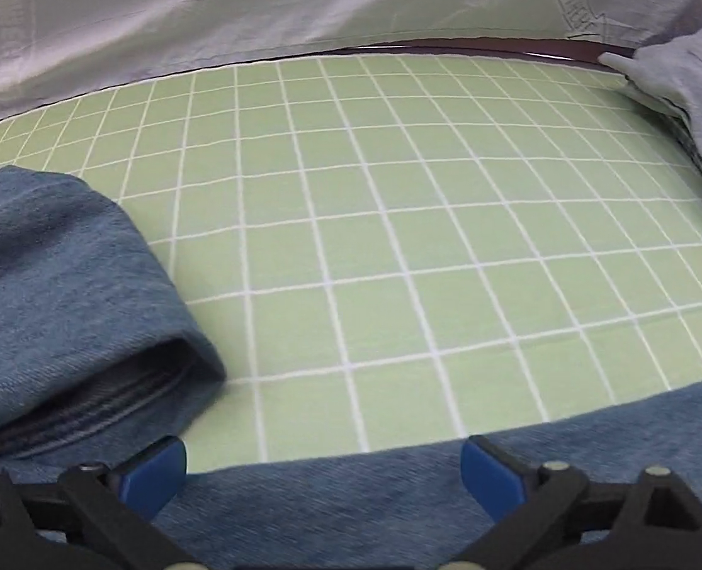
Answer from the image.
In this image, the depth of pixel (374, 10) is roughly 15.0in.
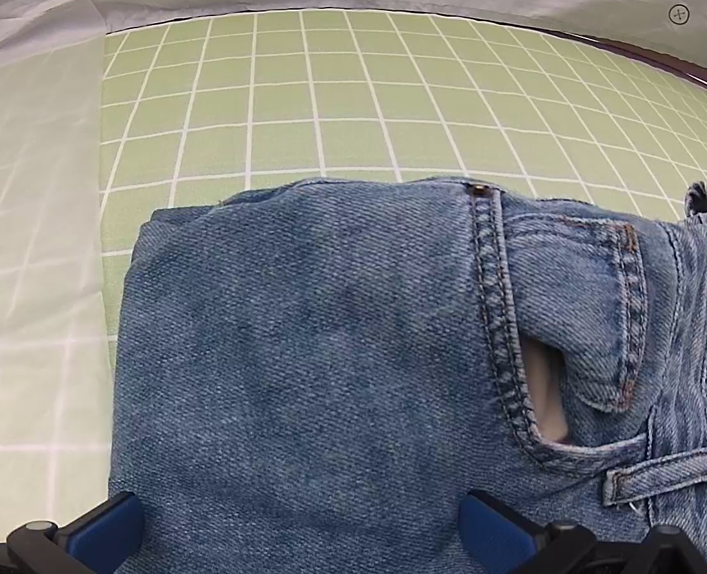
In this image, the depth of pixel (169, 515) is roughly 4.7in.
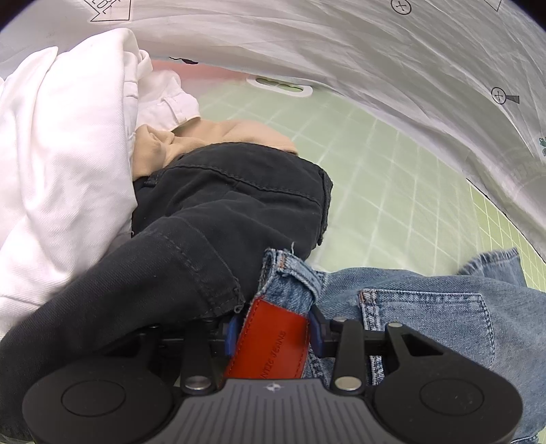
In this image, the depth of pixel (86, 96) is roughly 2.7in.
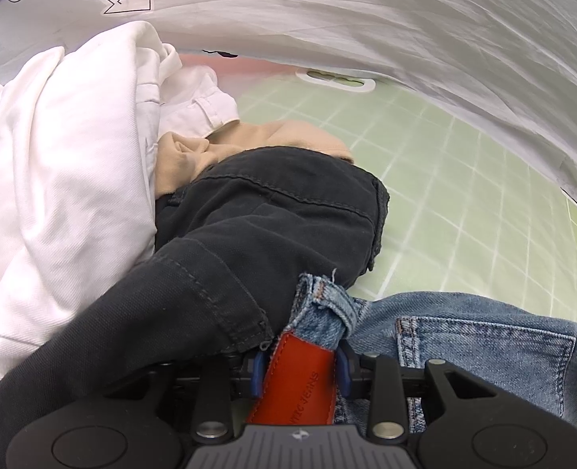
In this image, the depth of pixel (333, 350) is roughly 4.3in.
